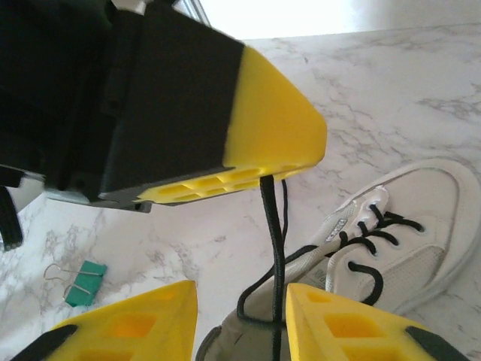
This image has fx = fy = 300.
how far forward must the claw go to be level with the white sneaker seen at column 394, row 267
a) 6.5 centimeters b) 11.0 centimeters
a
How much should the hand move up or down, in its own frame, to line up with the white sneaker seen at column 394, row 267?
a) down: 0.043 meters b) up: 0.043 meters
a
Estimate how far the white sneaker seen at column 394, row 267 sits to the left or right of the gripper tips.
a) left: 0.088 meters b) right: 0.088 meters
b
